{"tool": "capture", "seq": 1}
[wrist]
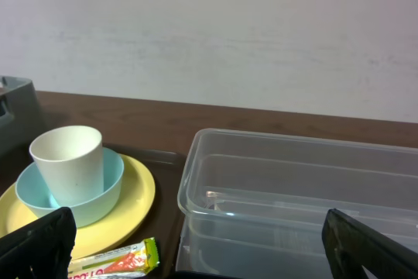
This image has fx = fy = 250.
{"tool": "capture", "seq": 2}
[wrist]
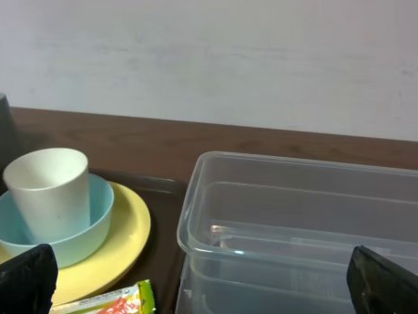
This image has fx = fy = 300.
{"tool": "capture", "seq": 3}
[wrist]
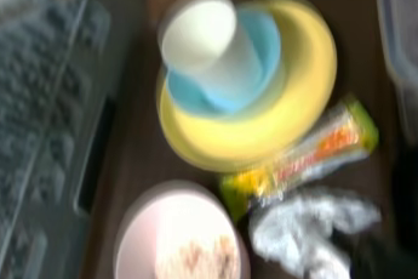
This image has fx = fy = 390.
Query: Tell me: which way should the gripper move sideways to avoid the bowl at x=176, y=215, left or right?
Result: left
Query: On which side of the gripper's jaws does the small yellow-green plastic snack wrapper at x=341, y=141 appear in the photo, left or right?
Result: right
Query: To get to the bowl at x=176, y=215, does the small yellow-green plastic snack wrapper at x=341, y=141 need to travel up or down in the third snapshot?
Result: down
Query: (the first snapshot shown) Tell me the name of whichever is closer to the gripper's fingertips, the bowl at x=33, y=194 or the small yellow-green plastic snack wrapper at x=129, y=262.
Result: small yellow-green plastic snack wrapper
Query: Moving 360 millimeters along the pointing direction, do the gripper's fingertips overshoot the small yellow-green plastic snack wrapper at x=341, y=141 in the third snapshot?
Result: yes
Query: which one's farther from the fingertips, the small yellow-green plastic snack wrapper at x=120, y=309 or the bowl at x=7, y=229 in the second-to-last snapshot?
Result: bowl
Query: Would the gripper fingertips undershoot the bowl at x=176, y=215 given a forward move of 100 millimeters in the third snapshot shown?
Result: yes
